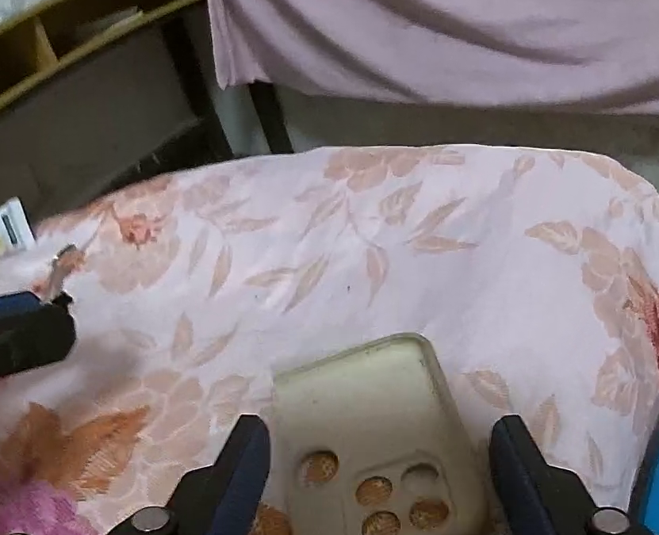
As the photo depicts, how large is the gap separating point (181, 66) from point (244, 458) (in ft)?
5.061

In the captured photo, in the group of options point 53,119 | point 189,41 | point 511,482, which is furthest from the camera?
point 189,41

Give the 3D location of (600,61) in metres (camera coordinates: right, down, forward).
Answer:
(0.466, -0.374, 0.708)

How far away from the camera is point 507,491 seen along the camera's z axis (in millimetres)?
93

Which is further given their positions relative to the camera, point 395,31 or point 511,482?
point 395,31

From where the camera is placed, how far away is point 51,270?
0.280 meters

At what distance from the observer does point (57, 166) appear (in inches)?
46.29

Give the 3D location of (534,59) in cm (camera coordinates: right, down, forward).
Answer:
(36.6, -38.8, 78.0)

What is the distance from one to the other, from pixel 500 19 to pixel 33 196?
1.187 meters

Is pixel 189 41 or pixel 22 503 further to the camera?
pixel 189 41

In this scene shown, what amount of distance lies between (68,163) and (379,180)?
4.128ft

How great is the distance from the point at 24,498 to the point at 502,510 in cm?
15.4

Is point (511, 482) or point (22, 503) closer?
point (511, 482)

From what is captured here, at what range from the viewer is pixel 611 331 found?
140 millimetres

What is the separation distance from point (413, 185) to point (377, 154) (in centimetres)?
3.9

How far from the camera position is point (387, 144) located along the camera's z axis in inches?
48.70

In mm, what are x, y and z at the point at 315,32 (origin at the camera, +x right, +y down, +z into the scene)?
(-39, -513, 980)

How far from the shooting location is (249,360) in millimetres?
178

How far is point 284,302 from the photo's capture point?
200 millimetres

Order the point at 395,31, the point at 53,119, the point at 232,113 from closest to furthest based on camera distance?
the point at 395,31 < the point at 53,119 < the point at 232,113

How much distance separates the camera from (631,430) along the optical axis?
126 millimetres

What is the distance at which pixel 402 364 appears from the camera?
0.463 feet

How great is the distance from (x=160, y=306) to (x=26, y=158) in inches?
46.08
